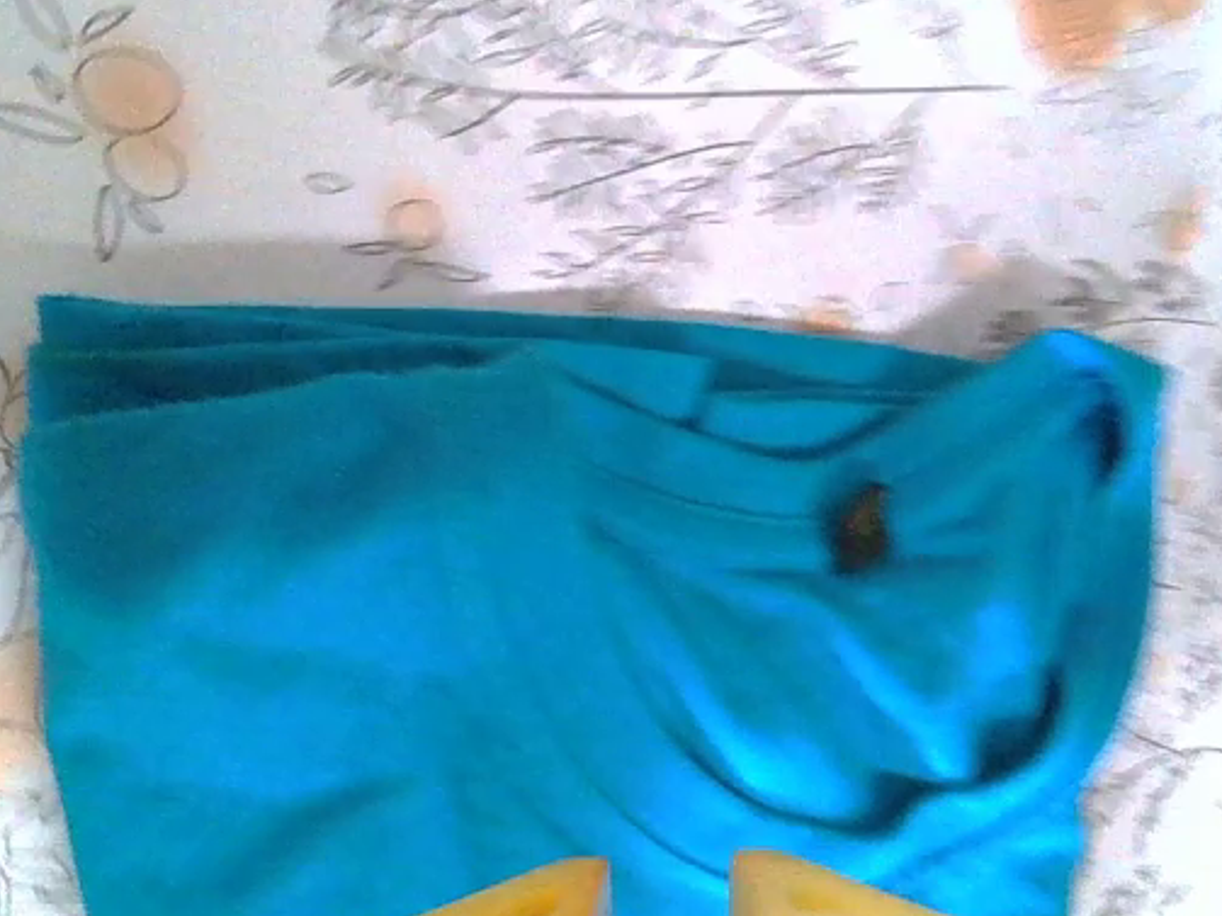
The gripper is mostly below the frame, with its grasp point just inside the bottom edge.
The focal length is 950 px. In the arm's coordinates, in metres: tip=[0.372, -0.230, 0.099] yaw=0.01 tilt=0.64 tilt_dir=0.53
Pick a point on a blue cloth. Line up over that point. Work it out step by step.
Blue cloth: pixel (433, 603)
Going straight down, the gripper lands at: (432, 719)
Gap right in the picture ≈ 0.000 m
Gap up in the picture ≈ 0.020 m
Picture right, in the arm's axes = (cos(yaw), sin(yaw)) = (cos(0.01), sin(0.01)) = (1.000, 0.010)
Picture up, in the arm's axes = (-sin(yaw), cos(yaw)) = (-0.010, 1.000)
Move = gap right * picture right + gap up * picture up = 0.000 * (1.000, 0.010) + 0.020 * (-0.010, 1.000) = (0.000, 0.020) m
Target = tip + move = (0.372, -0.230) + (0.000, 0.020) = (0.372, -0.210) m
Length of the move = sqrt(0.000^2 + 0.020^2) = 0.02000 m
Lined up already (within 0.02 m)? 0.02000 >= 0.02, so no
